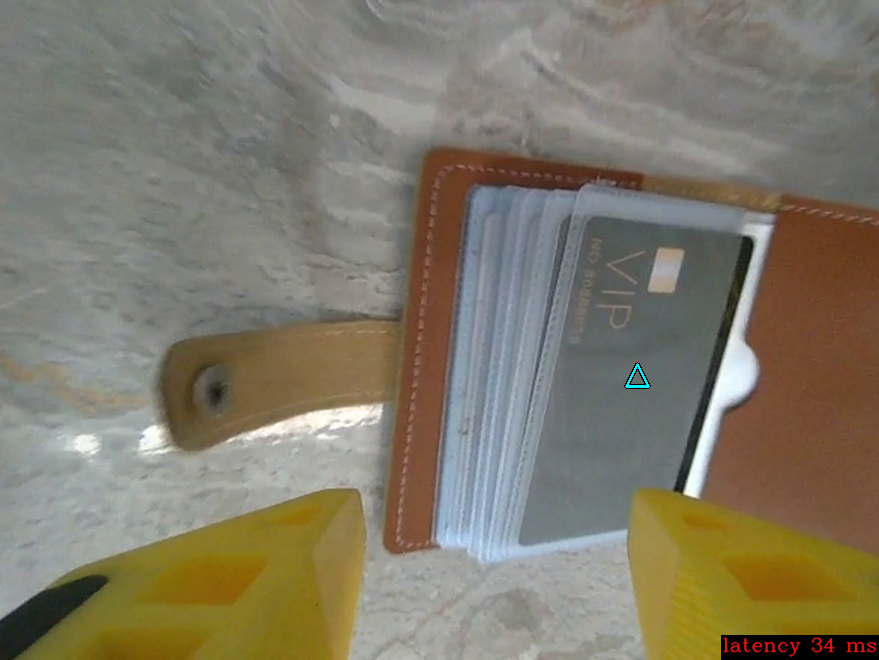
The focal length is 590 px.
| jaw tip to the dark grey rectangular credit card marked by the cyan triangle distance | 3 in |
